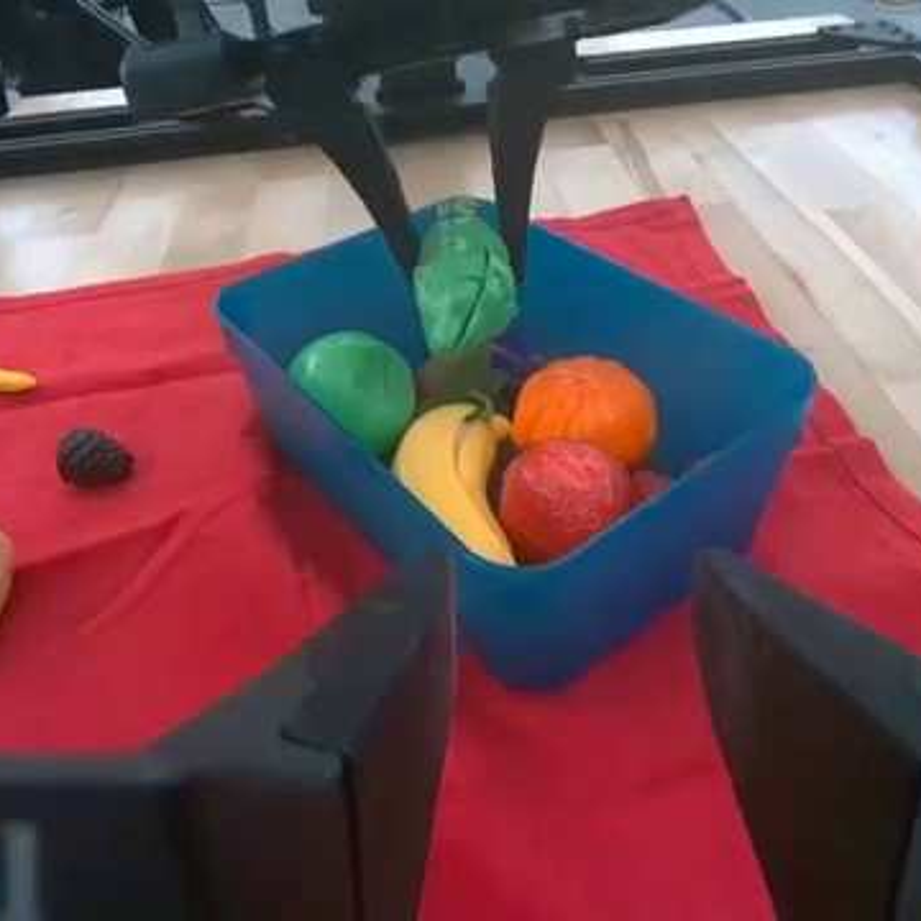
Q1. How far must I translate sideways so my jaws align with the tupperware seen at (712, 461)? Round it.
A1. Roughly 5 cm right.

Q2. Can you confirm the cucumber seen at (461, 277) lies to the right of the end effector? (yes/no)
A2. No

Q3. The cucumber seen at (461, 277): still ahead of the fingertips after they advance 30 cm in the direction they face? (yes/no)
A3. No

